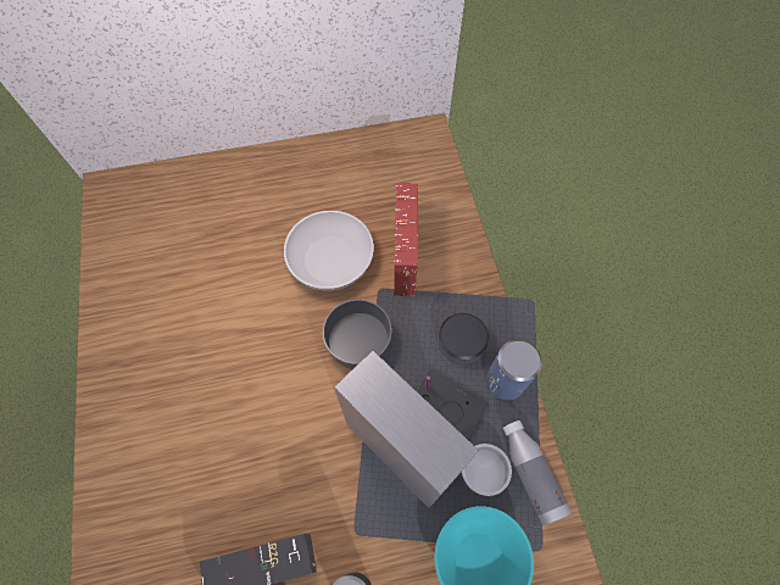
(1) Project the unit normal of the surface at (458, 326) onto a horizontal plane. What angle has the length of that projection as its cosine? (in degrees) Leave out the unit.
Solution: 90
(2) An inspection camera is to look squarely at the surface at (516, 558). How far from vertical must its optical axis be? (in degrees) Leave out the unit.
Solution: 57
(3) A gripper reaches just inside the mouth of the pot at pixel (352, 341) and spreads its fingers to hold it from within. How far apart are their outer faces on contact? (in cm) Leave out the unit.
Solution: 11
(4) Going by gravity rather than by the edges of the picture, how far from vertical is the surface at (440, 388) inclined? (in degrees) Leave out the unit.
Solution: 90
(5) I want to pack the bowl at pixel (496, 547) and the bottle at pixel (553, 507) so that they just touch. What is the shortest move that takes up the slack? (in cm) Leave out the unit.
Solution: 4
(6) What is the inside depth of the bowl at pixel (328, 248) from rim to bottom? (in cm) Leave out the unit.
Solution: 4
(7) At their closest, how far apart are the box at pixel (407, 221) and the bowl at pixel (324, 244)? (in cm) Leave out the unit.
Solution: 4
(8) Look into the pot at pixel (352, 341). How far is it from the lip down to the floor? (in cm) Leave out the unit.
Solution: 5
